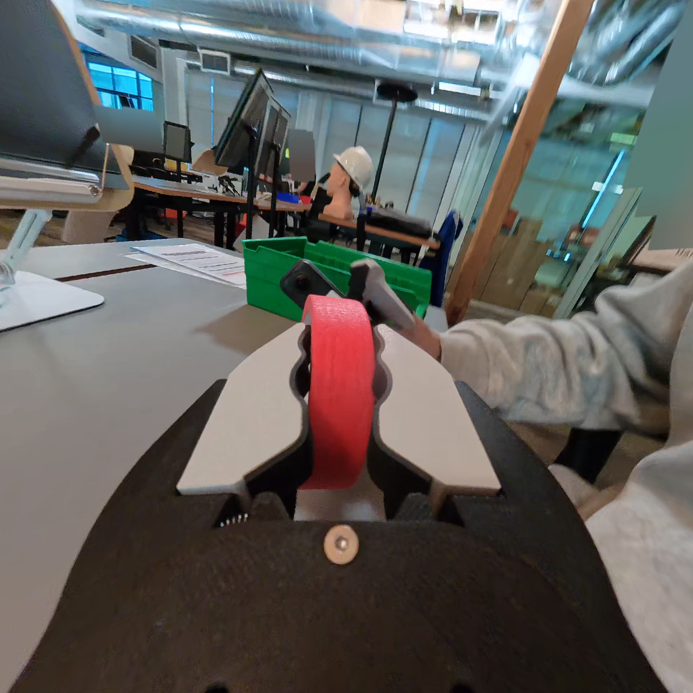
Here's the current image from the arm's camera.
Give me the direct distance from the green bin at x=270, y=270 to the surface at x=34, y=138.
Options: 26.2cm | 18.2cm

26.2cm

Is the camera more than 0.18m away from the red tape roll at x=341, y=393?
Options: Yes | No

No

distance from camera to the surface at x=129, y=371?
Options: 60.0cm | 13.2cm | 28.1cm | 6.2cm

28.1cm

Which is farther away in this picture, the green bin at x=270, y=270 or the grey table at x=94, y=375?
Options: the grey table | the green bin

the green bin

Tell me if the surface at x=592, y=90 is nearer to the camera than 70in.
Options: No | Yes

No

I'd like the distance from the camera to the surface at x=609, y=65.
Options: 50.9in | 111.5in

111.5in

